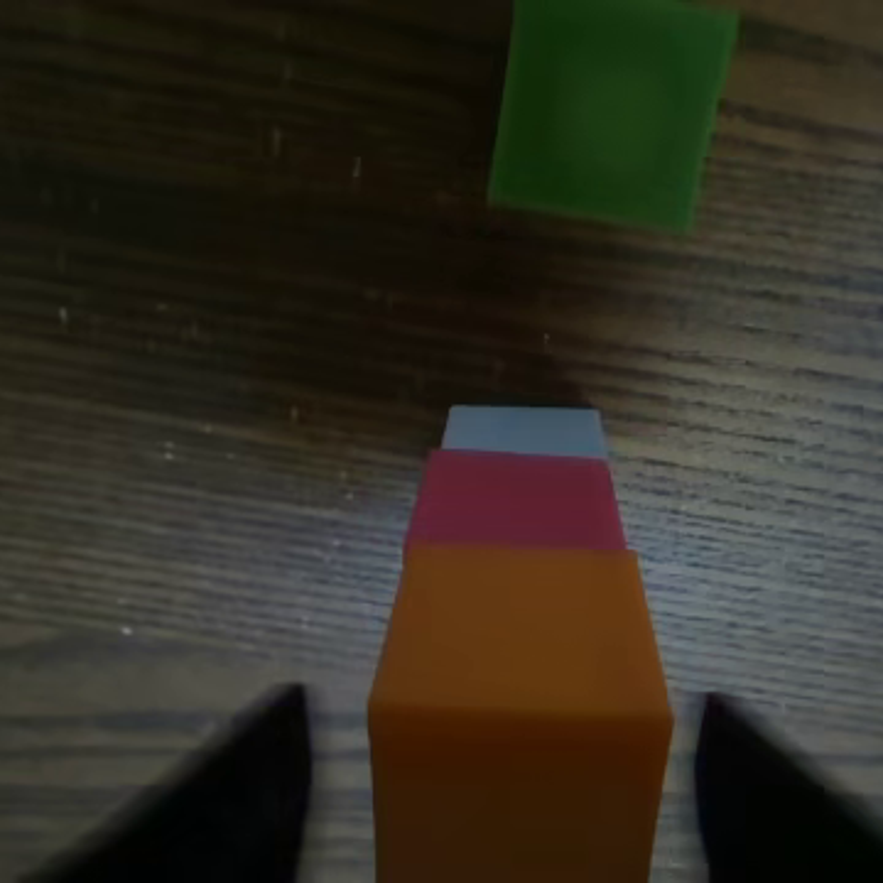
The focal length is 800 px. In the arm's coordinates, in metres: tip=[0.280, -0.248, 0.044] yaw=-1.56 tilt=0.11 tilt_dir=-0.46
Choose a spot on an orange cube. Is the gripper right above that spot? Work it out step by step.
Orange cube: pixel (521, 643)
Going straight down, the gripper lands at: (498, 532)
Gap right in the picture ≈ 0.003 m
Gap up in the picture ≈ 0.022 m, after correcting for the viewing angle (in raw pixels, the point is below the landing spot)
Picture right, in the arm's axes = (cos(yaw), sin(yaw)) = (cos(-1.56), sin(-1.56)) = (0.011, -1.000)
Picture up, in the arm's axes = (-sin(yaw), cos(yaw)) = (1.000, 0.011)
Move = gap right * picture right + gap up * picture up = 0.003 * (0.011, -1.000) + 0.022 * (1.000, 0.011) = (0.022, -0.003) m
New position = tip + move = (0.280, -0.248) + (0.022, -0.003) = (0.302, -0.251) m
Distance to move = sqrt(0.022^2 + (-0.003)^2) = 0.022 m
Lined up (within 0.02 m)? 0.022 >= 0.02, so no
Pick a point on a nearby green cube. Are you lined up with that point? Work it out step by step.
Nearby green cube: pixel (611, 111)
Going straight down, the gripper lands at: (498, 532)
Gap right in the picture ≈ 0.015 m
Gap up in the picture ≈ 0.071 m
Picture right, in the arm's axes = (cos(yaw), sin(yaw)) = (cos(-1.56), sin(-1.56)) = (0.011, -1.000)
Picture up, in the arm's axes = (-sin(yaw), cos(yaw)) = (1.000, 0.011)
Move = gap right * picture right + gap up * picture up = 0.015 * (0.011, -1.000) + 0.071 * (1.000, 0.011) = (0.071, -0.014) m
New position = tip + move = (0.280, -0.248) + (0.071, -0.014) = (0.351, -0.262) m
Distance to move = sqrt(0.071^2 + (-0.014)^2) = 0.072 m
Lined up (within 0.02 m)? 0.072 >= 0.02, so no
